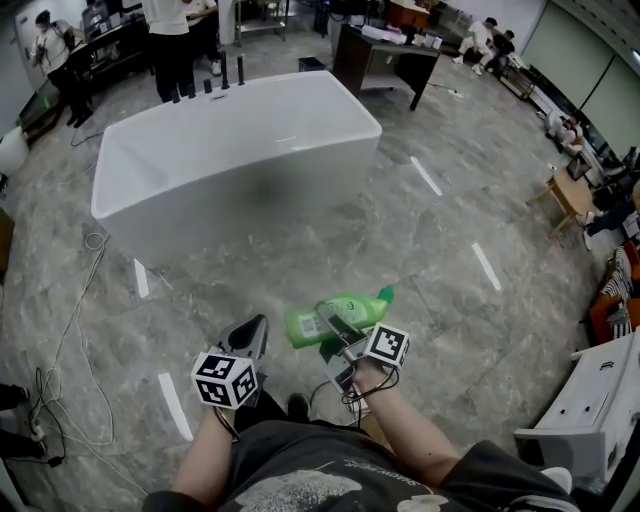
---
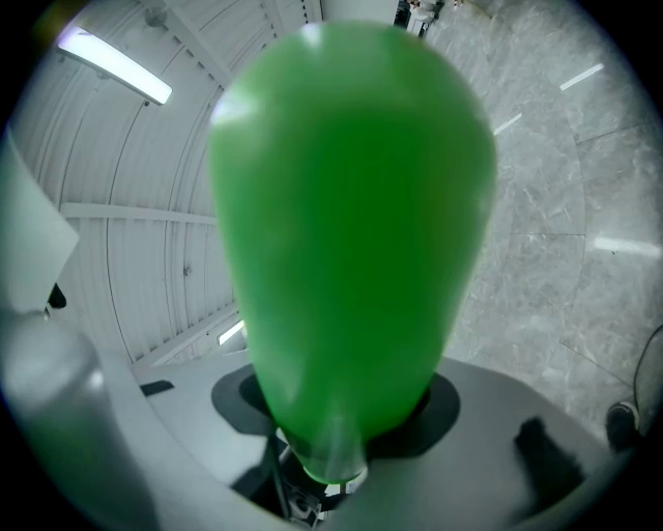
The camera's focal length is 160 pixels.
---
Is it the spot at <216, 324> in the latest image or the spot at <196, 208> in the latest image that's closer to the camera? The spot at <196, 208> in the latest image, by the look of it.
